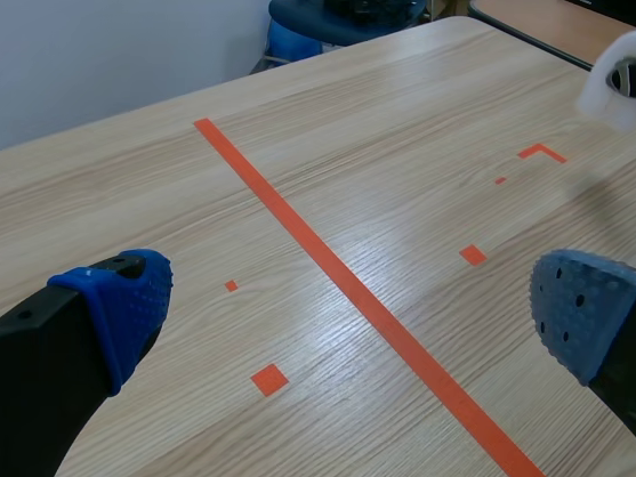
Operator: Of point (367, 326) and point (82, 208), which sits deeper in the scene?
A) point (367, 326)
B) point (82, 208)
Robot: B
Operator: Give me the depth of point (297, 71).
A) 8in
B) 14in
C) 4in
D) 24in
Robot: D
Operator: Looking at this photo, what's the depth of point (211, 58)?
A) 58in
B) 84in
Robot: A
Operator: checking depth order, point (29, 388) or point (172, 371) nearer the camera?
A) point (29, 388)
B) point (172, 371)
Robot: A
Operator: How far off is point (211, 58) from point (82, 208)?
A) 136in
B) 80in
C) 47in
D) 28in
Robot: C
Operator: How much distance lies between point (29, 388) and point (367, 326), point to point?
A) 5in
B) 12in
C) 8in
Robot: B
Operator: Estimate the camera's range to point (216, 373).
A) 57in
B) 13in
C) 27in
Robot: B
